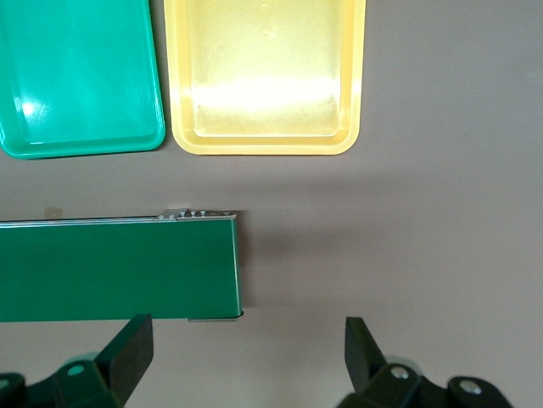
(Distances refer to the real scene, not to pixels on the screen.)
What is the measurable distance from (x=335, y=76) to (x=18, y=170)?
20.15 inches

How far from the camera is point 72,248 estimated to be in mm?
465

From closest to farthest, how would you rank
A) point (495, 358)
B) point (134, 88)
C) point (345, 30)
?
point (345, 30) → point (134, 88) → point (495, 358)

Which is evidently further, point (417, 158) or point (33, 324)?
point (33, 324)

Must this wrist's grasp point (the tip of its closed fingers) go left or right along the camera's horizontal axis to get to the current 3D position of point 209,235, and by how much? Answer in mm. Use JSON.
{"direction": "left", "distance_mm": 78}

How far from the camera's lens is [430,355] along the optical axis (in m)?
0.562

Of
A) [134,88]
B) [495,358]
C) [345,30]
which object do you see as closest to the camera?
[345,30]

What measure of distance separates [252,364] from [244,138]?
0.390 metres

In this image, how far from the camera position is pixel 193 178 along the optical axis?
0.508 metres

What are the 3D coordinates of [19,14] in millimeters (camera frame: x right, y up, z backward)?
(-362, 270, -465)

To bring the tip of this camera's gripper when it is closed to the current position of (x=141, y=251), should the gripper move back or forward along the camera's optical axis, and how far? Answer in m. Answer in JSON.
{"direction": "forward", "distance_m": 0.300}

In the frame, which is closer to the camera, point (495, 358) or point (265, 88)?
point (265, 88)

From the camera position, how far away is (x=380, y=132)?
1.583 ft

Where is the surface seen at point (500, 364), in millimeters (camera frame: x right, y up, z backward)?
(391, -274, -562)

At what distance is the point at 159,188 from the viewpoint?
513 millimetres

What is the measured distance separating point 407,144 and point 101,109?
1.513 feet

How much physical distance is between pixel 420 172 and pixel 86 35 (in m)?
0.529

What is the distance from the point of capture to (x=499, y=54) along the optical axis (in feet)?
1.491

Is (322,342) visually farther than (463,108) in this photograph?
Yes

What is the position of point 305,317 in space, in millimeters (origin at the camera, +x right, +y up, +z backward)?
(54, -189, -554)

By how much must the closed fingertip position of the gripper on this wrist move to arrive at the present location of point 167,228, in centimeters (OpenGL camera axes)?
(-13.6, 2.8, -29.1)

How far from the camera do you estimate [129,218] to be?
0.525 meters

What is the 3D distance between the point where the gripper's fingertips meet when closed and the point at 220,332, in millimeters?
441

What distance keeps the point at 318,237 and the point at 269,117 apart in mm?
200

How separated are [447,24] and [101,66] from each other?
495 mm

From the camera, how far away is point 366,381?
0.114 metres

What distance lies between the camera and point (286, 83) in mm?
473
